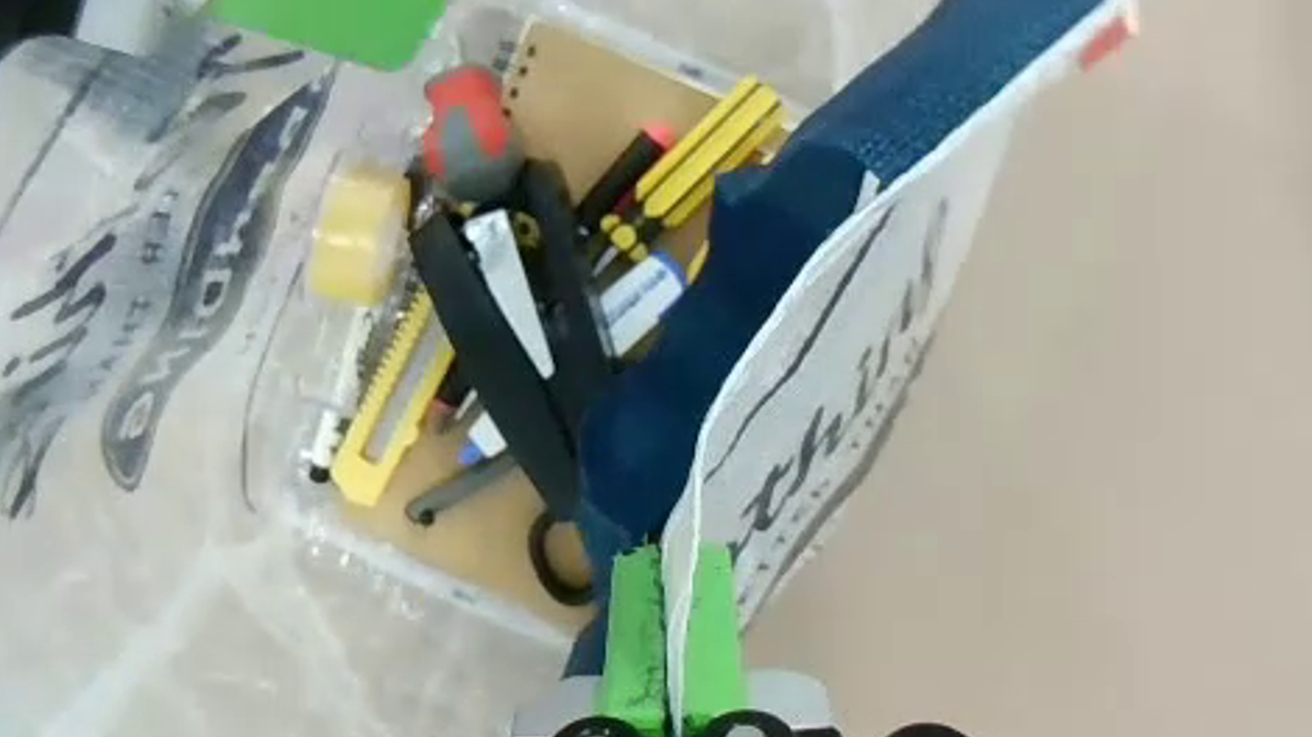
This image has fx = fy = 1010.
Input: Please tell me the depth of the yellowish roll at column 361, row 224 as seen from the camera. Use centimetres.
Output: Depth: 32 centimetres.
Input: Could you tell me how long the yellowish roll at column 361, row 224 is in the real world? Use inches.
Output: I make the yellowish roll at column 361, row 224 about 2 inches.
